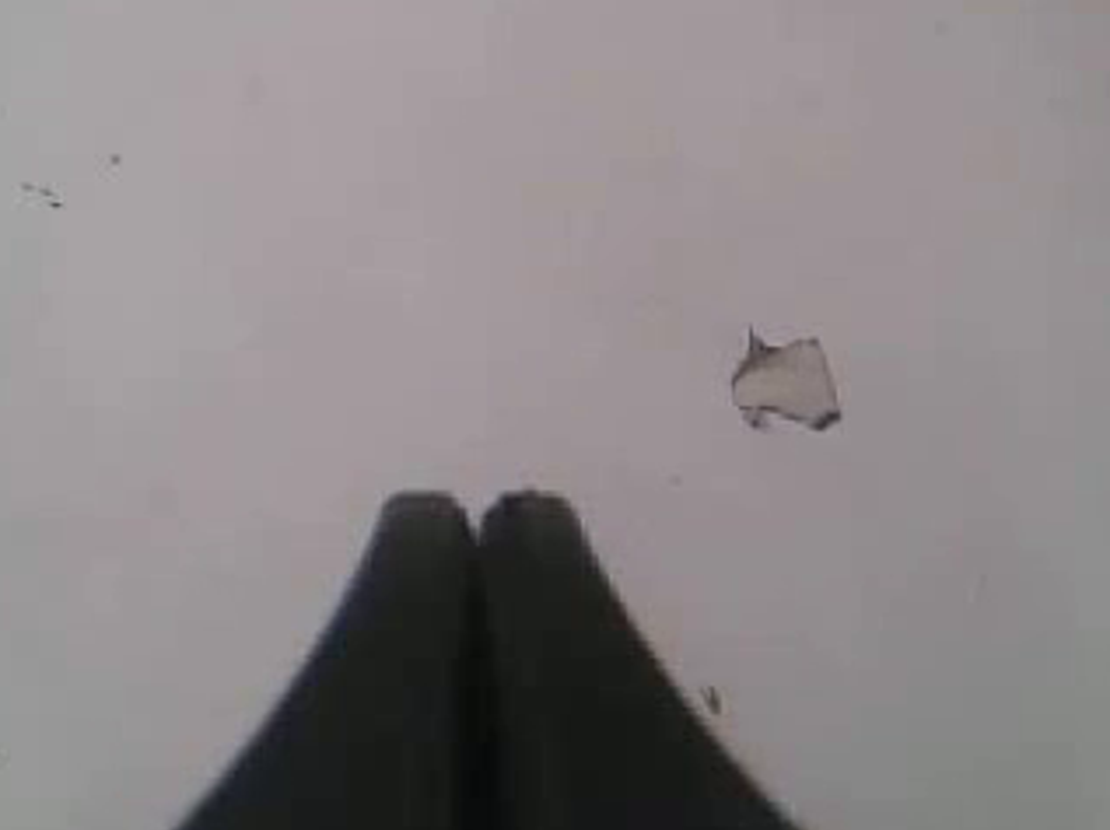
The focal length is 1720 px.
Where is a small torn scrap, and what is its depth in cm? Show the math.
Location: (782, 383)
Edges: (730, 378), (831, 378)
Size in pixels = 831 - 730 = 101 px
True size ~ 2.0 cm
Depth = focal length * true size / size in pixels = 1720 * 2.0 / 101 = 34.1 cm
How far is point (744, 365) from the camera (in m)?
0.320
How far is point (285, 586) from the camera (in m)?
0.269
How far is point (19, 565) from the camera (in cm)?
26.4
